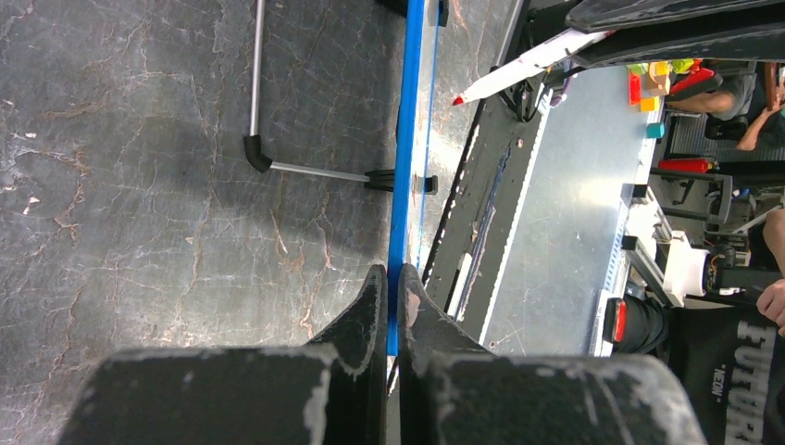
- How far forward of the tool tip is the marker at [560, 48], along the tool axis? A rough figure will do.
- The forward distance from the fingertips along the tool axis to the marker at [560, 48] is 3 in.
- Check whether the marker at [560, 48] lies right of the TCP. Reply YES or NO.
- YES
